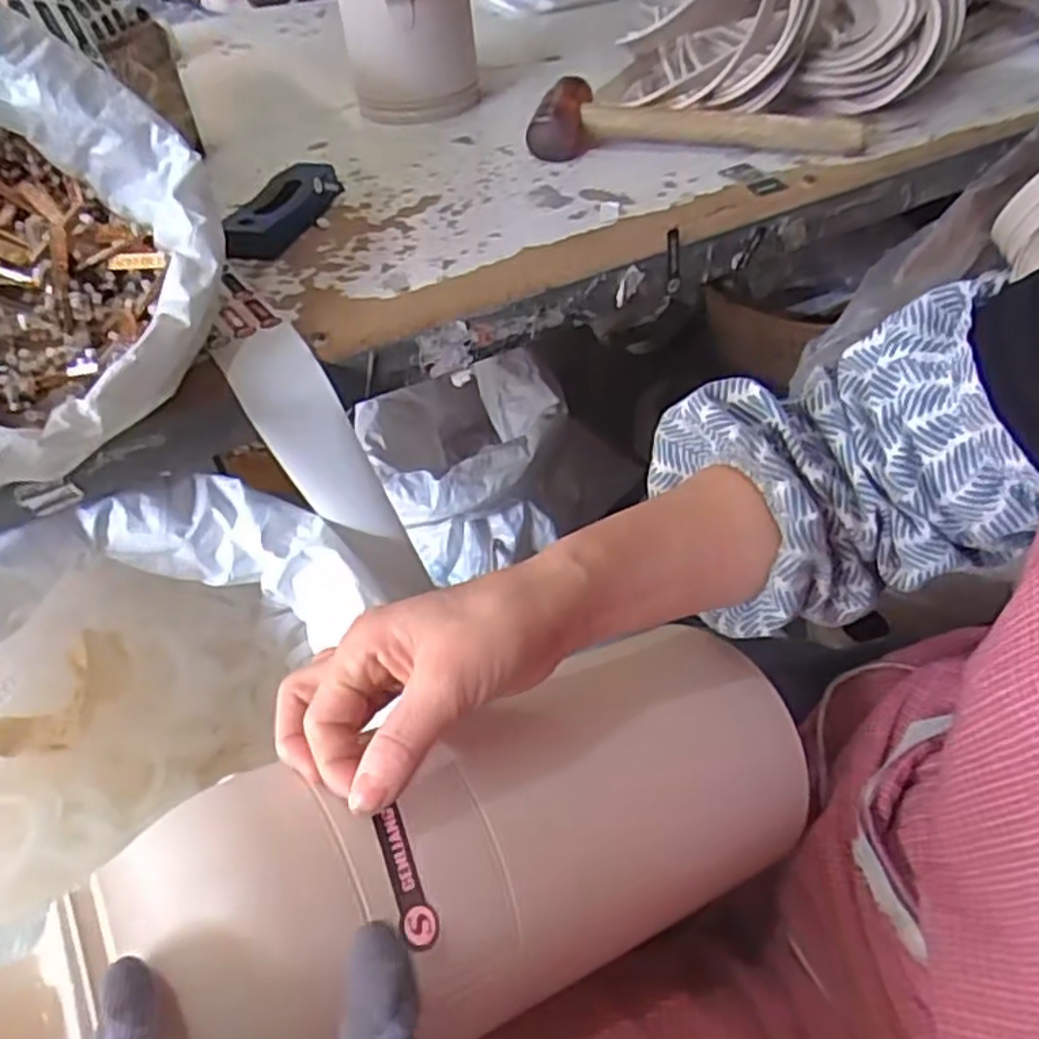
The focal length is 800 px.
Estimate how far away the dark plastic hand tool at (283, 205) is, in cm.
67.6
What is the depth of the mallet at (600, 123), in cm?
72.0
